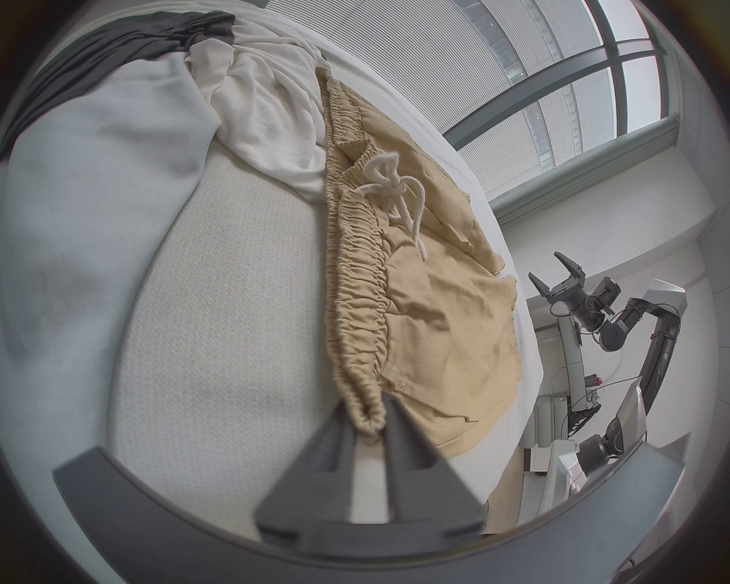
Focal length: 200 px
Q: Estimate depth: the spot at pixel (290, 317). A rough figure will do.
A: 9 cm
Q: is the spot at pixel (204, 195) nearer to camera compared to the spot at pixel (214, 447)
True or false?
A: false
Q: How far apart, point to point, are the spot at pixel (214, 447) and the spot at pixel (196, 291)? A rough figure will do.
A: 6 cm
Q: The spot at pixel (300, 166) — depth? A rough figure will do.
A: 11 cm
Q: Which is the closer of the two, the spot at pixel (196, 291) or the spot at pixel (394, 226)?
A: the spot at pixel (196, 291)
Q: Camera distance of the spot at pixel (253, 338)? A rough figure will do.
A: 8 cm
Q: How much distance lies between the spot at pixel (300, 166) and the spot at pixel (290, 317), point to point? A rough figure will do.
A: 10 cm
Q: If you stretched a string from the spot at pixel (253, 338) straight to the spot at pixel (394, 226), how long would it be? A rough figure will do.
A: 11 cm
